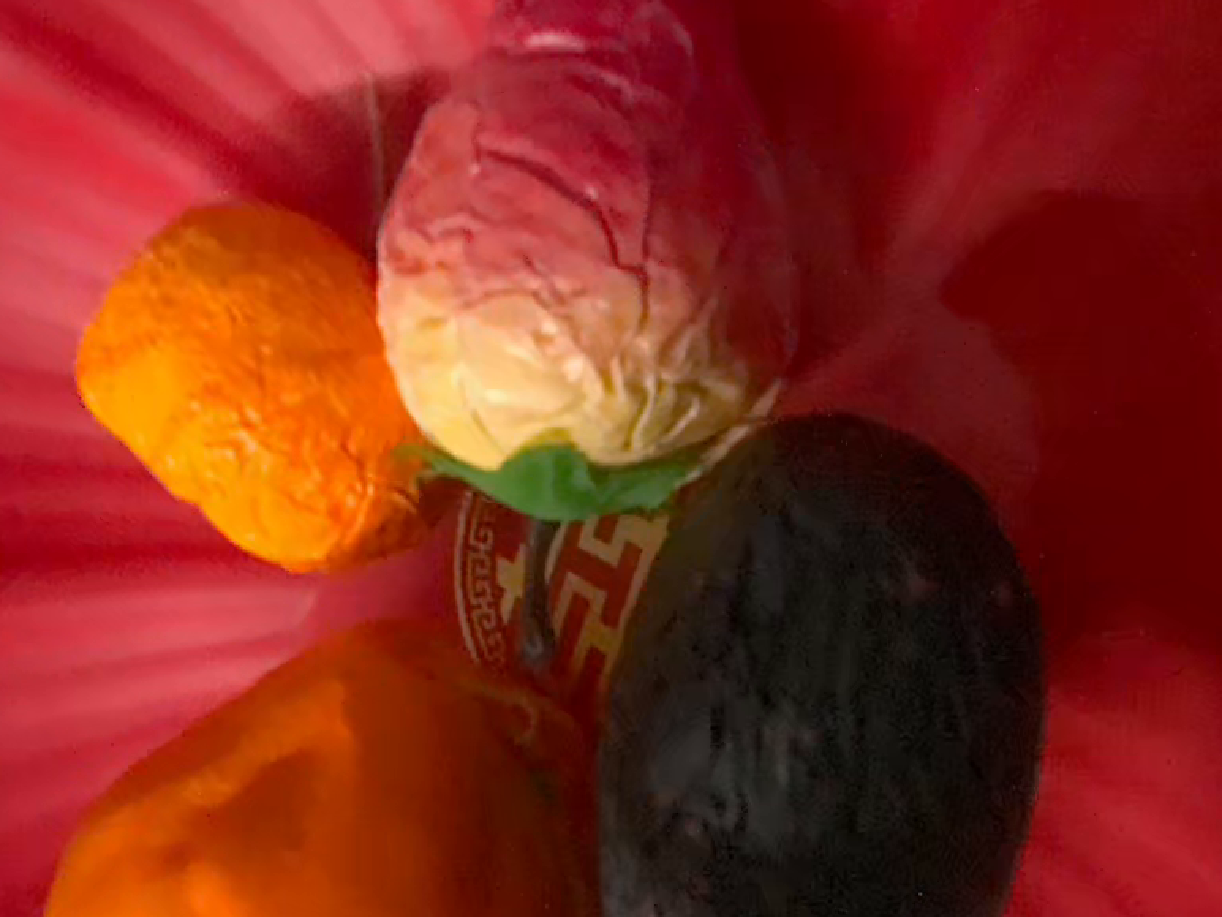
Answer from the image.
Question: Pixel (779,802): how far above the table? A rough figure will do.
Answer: 54 mm

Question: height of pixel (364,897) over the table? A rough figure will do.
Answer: 58 mm

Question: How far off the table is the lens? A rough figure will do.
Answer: 152 mm

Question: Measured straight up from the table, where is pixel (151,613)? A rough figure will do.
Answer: 16 mm

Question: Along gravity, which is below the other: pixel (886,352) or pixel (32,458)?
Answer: Pixel (886,352)

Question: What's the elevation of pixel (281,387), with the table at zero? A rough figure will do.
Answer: 47 mm

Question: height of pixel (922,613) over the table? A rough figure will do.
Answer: 45 mm

